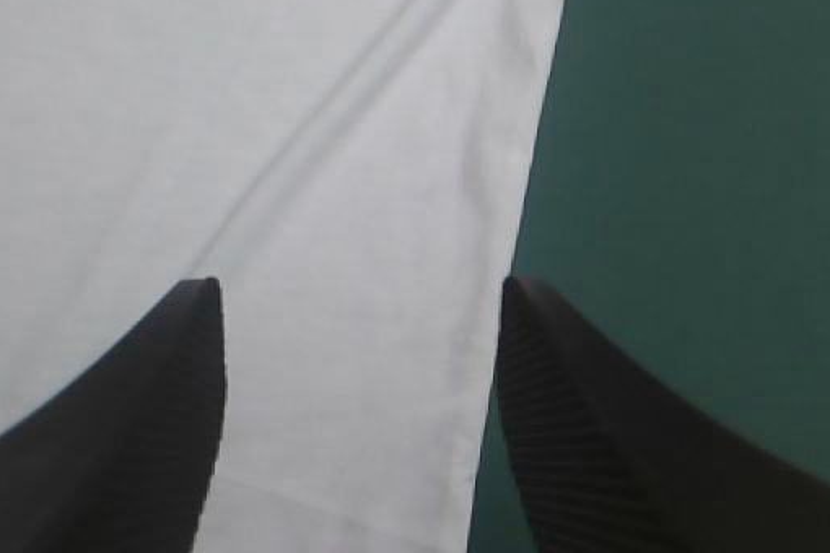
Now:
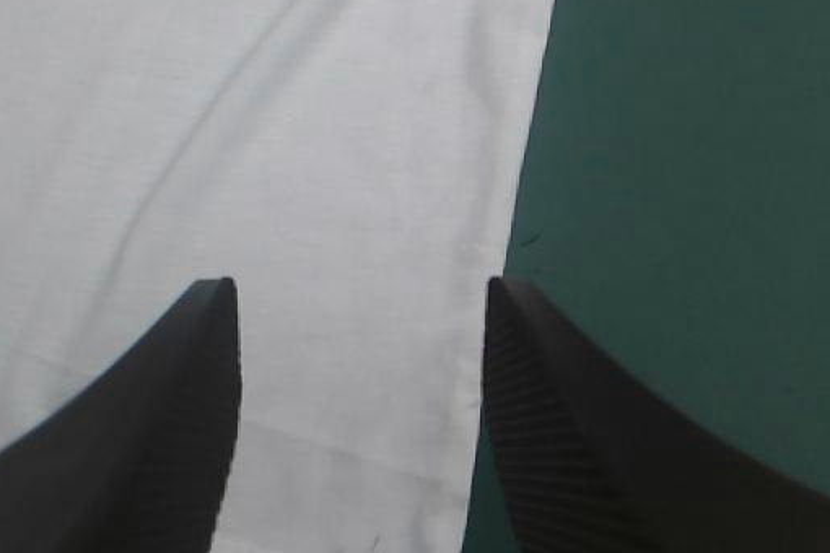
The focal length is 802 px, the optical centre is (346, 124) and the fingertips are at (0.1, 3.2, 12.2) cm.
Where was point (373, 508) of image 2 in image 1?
out of view
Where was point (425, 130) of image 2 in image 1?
[426, 231]
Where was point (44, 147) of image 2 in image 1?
[87, 238]
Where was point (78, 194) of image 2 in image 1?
[117, 281]
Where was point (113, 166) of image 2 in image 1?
[148, 258]
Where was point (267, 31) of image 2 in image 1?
[289, 142]
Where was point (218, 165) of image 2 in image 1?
[243, 257]
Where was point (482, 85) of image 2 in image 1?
[476, 193]
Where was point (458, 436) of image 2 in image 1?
[455, 507]
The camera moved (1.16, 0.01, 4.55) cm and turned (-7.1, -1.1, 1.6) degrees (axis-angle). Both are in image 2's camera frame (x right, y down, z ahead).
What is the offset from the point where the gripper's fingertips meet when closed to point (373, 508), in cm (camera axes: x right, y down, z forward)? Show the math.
Match in image 1: out of view, so can't triangulate
Depth by eye ≈ 25.2 cm
Right of the camera ≈ 0.9 cm
Down from the camera ≈ 11.9 cm
Offset = (right, down, depth) − fingertips = (0.9, 11.9, 25.2) − (0.1, 3.2, 12.2) = (0.8, 8.7, 13.0) cm
Between the fingers? no
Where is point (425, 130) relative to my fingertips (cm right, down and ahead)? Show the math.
Match in image 1: (426, 231)
Lens distortion: small
Corrected for the turn = (426, 231) rotated by (7.1, 1.1, -1.6) degrees = (442, 129)
Disparity in x = 442 − 425 = 17 px
Pixels from centre = 442 − 346 = 96 px
Depth = (focal length × move right − pixels from centre × move ahead) ÷ disparity = (802 × 1.16 − 96 × 4.55) ÷ 17 = (930.32 − 436.8) ÷ 17 = 493.52 ÷ 17 = 29.0 cm
Right of the camera = (x − centre x) × depth ÷ focal length = (425 − 346) × 29.0 ÷ 802 = 2.9 cm
Down from the camera = (y − centre y) × depth ÷ focal length = (130 − 124) × 29.0 ÷ 802 = 0.2 cm
Offset = (right, down, depth) − fingertips = (2.9, 0.2, 29.0) − (0.1, 3.2, 12.2) = (2.8, -3.0, 16.8) cm
Between the fingers? no
